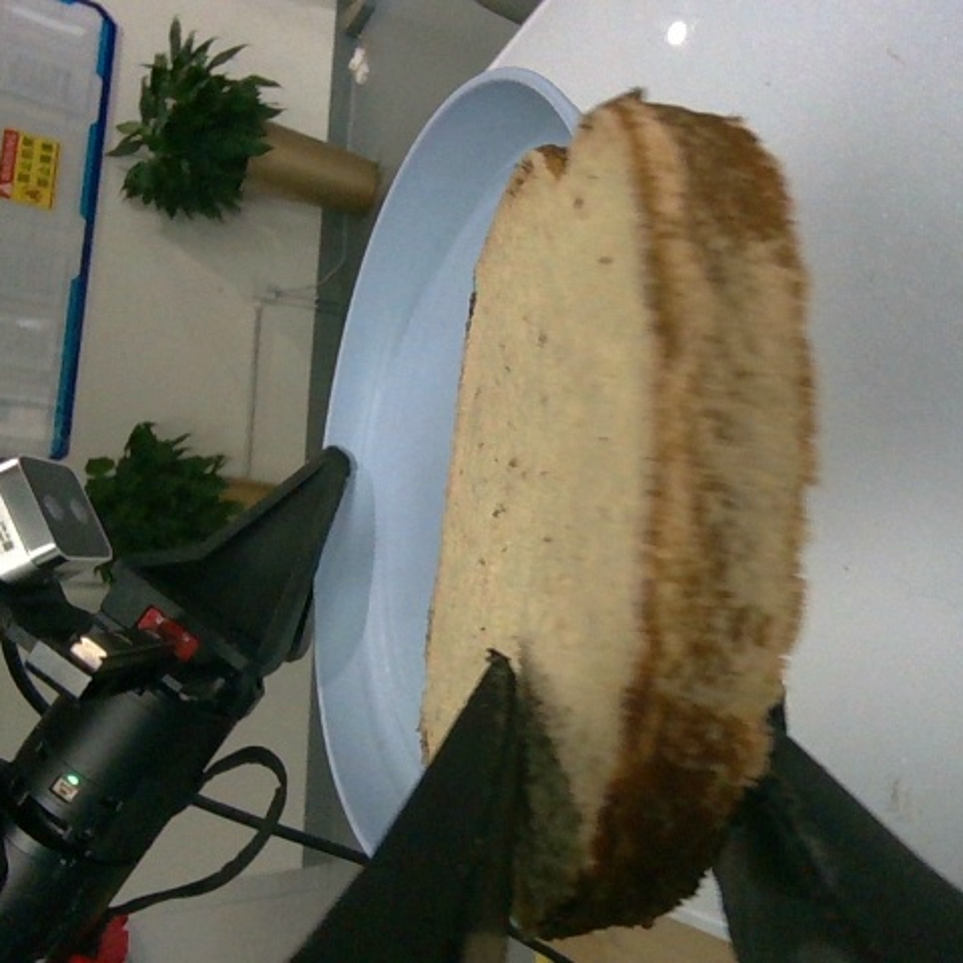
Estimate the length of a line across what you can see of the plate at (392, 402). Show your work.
Real size ≈ 21.3 cm
Edge pixels: (331, 765), (497, 70)
Size in the image = √((497 - 331)² + (765 - 70)²) = 715 px
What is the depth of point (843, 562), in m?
0.429
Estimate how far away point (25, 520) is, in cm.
26.0
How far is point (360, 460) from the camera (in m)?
0.301
